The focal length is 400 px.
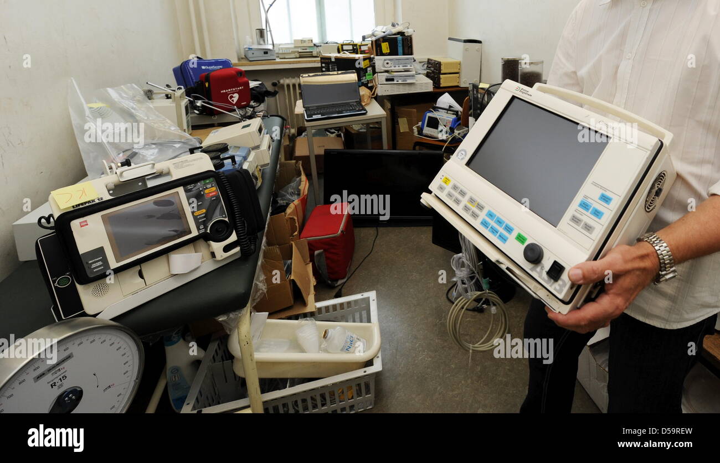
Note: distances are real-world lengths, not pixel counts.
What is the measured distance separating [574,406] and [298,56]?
3.89m

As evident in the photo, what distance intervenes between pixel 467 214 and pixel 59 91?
173 centimetres

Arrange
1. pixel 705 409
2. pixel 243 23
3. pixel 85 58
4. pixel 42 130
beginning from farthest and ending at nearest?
pixel 243 23 → pixel 85 58 → pixel 42 130 → pixel 705 409

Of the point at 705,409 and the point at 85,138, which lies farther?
the point at 85,138

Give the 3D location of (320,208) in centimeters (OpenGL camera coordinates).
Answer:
(-25, 14, -252)

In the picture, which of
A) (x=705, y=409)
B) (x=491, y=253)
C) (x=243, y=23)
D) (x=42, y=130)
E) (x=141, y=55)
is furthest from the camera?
(x=243, y=23)

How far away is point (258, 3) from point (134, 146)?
3.11 m

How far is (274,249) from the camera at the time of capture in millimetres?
1829

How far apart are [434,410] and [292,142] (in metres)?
3.30

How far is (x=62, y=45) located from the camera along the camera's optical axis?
169 centimetres

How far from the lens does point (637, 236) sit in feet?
2.35

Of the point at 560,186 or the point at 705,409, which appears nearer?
the point at 560,186

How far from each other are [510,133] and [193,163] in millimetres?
785

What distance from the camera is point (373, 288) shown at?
219 cm

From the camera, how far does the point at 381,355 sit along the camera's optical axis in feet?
5.76

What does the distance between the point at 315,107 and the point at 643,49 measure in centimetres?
239

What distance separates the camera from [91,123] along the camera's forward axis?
5.28ft

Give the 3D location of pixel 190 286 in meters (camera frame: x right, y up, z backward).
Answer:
(-0.43, -0.14, -1.02)

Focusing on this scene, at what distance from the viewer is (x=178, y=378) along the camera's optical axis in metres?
1.37

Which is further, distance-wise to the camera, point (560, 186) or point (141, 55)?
point (141, 55)

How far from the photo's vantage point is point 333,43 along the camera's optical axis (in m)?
3.96

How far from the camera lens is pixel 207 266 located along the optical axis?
3.46 ft

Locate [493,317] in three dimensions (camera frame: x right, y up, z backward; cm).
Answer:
(64, -41, -192)
